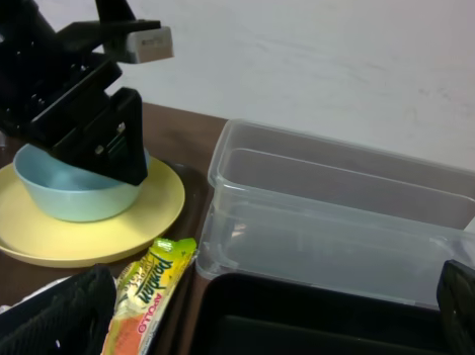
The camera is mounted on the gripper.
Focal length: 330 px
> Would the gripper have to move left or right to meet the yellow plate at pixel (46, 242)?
left
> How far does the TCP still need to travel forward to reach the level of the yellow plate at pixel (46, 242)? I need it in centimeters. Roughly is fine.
16
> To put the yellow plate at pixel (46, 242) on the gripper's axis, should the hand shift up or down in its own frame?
down
